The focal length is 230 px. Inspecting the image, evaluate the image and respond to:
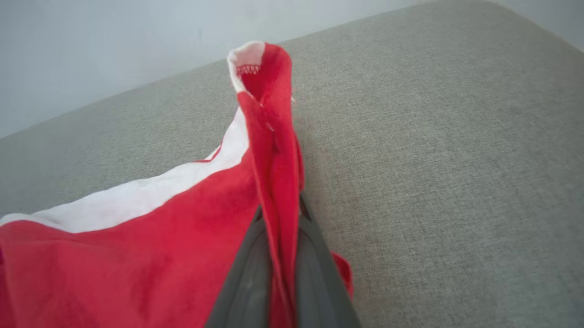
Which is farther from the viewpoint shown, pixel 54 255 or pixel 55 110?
pixel 55 110

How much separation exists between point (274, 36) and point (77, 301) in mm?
451

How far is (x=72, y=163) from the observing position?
22.8 cm

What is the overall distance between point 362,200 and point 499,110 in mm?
123

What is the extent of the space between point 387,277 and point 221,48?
0.46 metres

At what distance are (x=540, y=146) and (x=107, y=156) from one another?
351 mm

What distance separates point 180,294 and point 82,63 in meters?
0.54

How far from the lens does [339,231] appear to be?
13.0 centimetres

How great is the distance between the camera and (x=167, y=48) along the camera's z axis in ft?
1.39

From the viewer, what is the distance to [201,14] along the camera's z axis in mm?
386

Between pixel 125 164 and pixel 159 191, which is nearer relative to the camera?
pixel 159 191

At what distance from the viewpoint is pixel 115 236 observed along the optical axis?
0.473 ft

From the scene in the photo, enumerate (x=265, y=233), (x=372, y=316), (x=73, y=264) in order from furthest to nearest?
(x=73, y=264) → (x=372, y=316) → (x=265, y=233)

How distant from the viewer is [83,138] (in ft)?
0.83

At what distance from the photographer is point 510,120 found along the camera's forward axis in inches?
5.89

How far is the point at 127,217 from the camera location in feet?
0.51

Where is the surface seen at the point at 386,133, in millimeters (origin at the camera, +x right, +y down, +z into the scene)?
(69, -21, 162)

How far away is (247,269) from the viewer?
0.06m

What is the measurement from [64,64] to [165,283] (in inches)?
21.89

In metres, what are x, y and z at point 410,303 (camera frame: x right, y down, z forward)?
(0.057, 0.068, 0.105)

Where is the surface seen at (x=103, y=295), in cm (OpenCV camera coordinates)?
(-10.7, 7.6, 12.1)

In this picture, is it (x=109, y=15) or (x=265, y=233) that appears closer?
(x=265, y=233)

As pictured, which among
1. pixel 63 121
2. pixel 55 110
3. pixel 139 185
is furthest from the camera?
pixel 55 110
